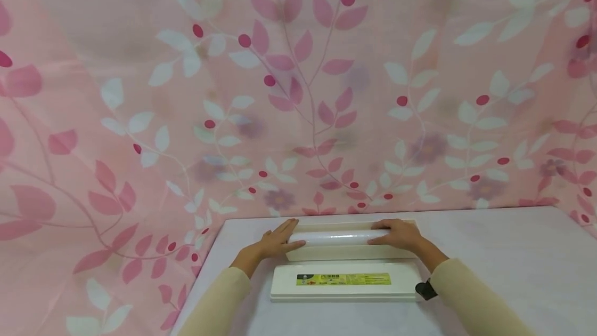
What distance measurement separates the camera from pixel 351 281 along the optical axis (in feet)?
1.78

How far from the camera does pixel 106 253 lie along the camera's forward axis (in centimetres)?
43.5

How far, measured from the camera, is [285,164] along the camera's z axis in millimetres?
679

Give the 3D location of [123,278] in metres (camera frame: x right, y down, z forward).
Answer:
(-0.314, 0.222, 0.452)

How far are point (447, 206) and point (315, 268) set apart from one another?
447 millimetres

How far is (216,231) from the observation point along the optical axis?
0.77 m

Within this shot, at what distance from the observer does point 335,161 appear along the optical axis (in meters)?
0.65

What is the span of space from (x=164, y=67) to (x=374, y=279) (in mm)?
660

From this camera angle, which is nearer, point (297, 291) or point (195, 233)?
point (297, 291)

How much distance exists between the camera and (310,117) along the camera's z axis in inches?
22.73

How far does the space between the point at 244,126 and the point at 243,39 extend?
0.21 m

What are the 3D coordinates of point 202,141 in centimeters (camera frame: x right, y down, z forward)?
(-23.9, -7.1, 63.2)

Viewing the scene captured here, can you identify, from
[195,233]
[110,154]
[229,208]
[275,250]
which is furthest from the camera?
[229,208]

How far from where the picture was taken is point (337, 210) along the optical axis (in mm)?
765

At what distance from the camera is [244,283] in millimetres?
470

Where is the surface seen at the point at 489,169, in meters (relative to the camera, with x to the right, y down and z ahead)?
(0.491, 0.003, 0.623)

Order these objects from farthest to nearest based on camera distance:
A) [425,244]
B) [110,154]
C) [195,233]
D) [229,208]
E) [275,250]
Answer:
[229,208] > [195,233] > [275,250] > [425,244] > [110,154]

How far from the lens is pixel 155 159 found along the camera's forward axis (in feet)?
1.83

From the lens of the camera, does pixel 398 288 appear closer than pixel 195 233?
Yes

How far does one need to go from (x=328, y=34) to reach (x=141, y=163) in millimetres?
455

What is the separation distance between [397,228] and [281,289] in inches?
11.97

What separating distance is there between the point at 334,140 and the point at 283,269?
1.207 feet

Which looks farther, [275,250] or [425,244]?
[275,250]
